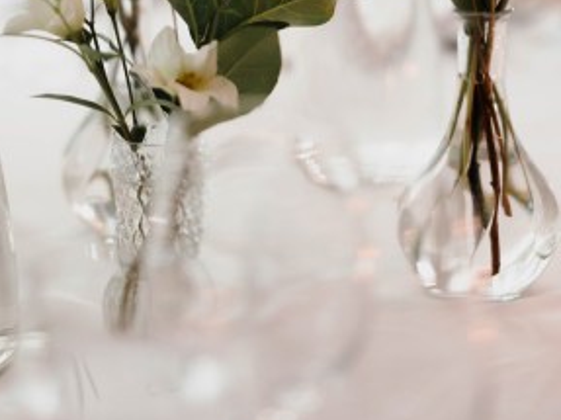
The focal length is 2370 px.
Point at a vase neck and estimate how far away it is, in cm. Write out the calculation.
Location: (481, 43)
Edge pixels: (479, 77), (485, 12)
Size in pixels = √((485 − 479)² + (77 − 12)²) = 65 px
Actual size ≈ 3.4 cm
Distance = focal length × actual size / size in pixels = 2370 × 3.4 / 65 = 124.0 cm
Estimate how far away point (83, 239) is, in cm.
136.1
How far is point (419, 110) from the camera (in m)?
1.463
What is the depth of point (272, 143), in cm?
151.3
